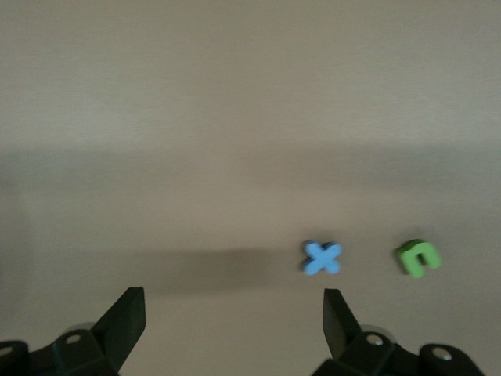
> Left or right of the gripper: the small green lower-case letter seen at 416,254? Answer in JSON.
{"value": "right"}
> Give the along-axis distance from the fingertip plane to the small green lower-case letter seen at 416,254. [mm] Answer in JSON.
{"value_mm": 57}
